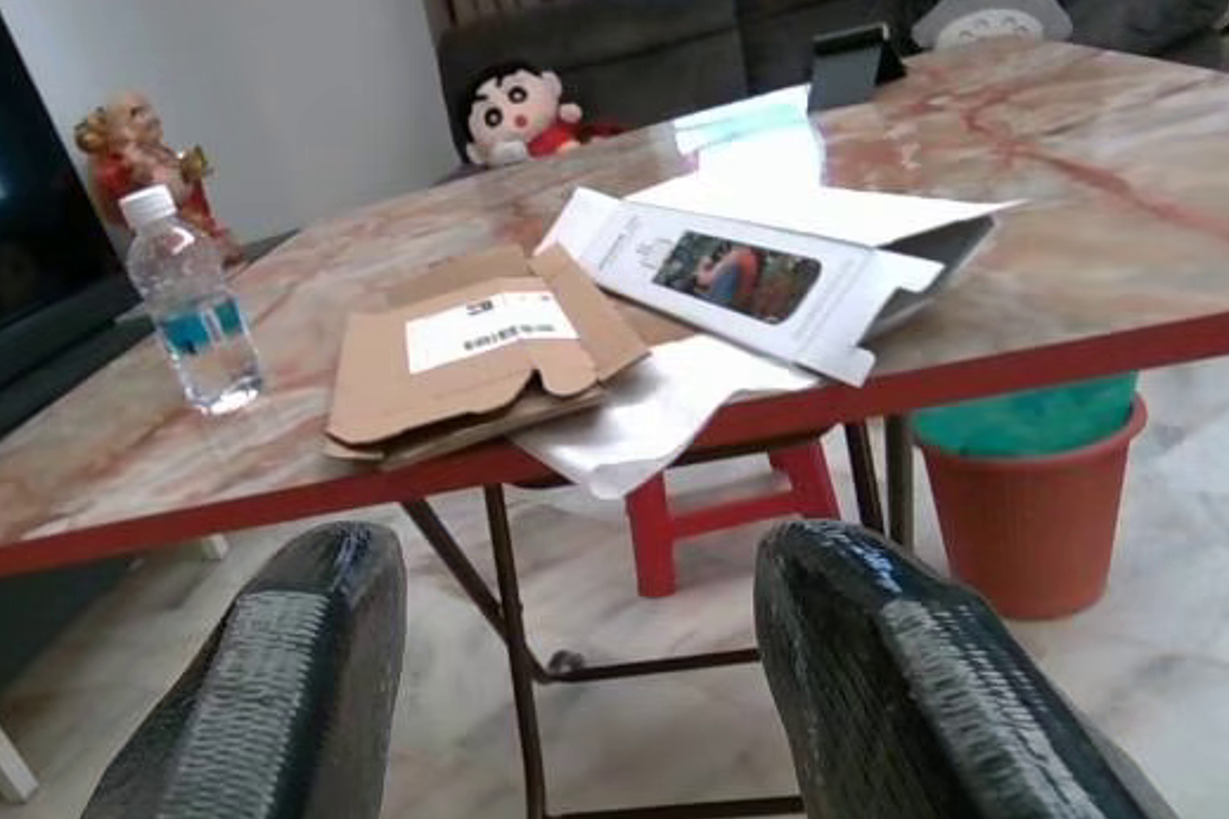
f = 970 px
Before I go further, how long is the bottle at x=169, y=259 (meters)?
0.138 meters.

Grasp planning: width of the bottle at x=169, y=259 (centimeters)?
4.7 centimeters.

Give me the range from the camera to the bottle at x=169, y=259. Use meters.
0.560 meters.

